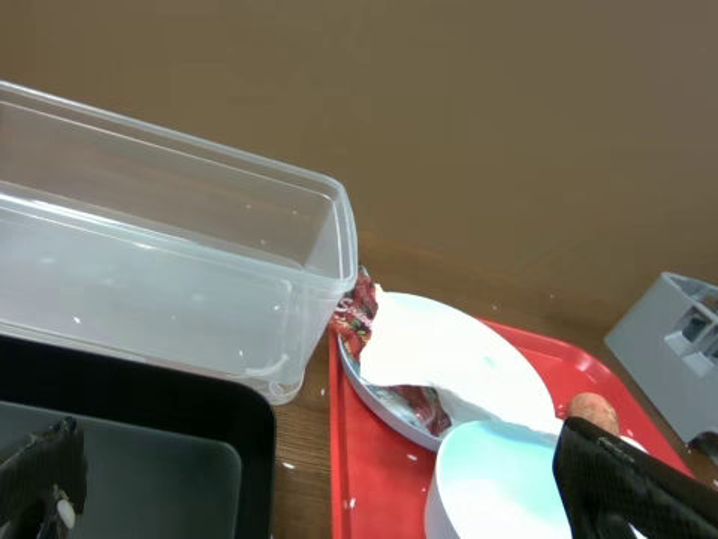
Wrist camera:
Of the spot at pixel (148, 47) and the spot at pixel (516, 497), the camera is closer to the spot at pixel (516, 497).
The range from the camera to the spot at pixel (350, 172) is 60.4 cm.
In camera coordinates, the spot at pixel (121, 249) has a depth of 26.3 cm.
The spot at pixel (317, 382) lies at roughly 36.0 cm from the camera.
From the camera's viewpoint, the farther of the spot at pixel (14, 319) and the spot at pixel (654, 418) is the spot at pixel (654, 418).
